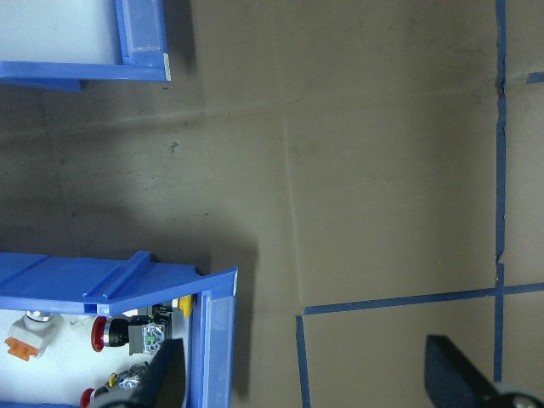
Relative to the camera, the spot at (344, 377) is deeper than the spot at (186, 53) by 2.9 inches.
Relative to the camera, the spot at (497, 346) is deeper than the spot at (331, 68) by 2.5 inches.
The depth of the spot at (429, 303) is 18.4 inches.
